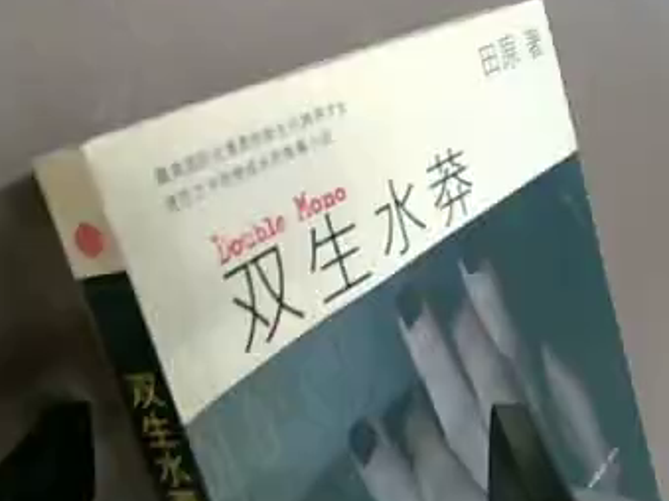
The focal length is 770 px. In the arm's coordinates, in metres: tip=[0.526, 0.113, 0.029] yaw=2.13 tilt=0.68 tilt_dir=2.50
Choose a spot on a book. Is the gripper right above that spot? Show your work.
Book: pixel (371, 344)
Where the gripper would land: (294, 422)
Error right in the picture ≈ 0.019 m
Error up in the picture ≈ 0.015 m
Picture right, in the arm's axes = (cos(yaw), sin(yaw)) = (cos(2.13), sin(2.13)) = (-0.531, 0.848)
Picture up, in the arm's axes = (-sin(yaw), cos(yaw)) = (-0.848, -0.531)
Move = error right × picture right + error up × picture up = 0.019 × (-0.531, 0.848) + 0.015 × (-0.848, -0.531) = (-0.023, 0.008) m
Goal = tip + move = (0.526, 0.113) + (-0.023, 0.008) = (0.503, 0.121) m
Length of the move = √((-0.023)² + 0.008²) = 0.024 m
Lined up (within 0.02 m)? 0.024 ≥ 0.02, so no
